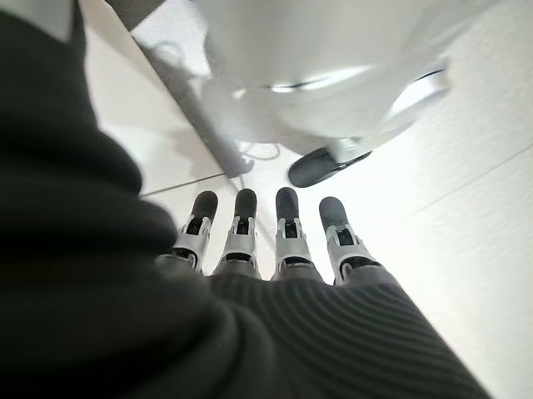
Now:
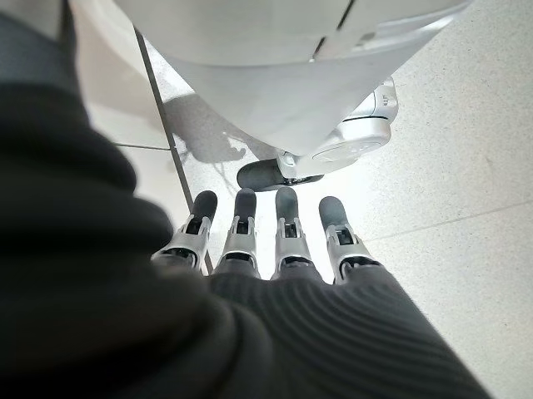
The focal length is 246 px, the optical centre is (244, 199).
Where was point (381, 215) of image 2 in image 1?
[450, 167]
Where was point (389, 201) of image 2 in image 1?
[453, 150]
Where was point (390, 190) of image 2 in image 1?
[450, 139]
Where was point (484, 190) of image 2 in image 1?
out of view
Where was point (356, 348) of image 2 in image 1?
on the gripper
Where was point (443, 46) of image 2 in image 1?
out of view
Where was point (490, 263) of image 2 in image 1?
out of view
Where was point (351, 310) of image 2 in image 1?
on the gripper
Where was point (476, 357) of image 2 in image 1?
out of view
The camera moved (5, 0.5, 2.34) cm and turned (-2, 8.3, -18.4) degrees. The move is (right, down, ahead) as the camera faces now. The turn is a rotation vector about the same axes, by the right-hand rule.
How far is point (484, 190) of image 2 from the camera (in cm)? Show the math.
Same point in image 1: out of view, so can't triangulate
Depth ~ 51.2 cm
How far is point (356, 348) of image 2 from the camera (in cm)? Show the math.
Same point in image 1: it moves with the camera, so can't triangulate
Depth ~ 5.3 cm
